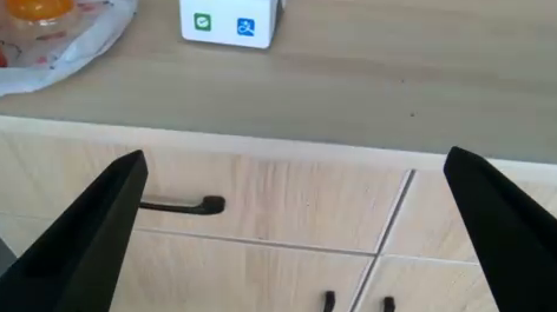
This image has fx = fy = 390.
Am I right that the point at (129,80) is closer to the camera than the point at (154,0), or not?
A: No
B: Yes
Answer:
B
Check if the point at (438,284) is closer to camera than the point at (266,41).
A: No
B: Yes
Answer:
A
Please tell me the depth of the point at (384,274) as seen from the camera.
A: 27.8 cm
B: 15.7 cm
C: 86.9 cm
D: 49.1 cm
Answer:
D
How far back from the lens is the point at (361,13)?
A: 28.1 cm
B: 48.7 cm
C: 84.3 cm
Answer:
B
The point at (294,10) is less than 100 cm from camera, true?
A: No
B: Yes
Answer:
B
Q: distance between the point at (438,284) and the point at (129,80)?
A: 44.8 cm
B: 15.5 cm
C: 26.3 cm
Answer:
A
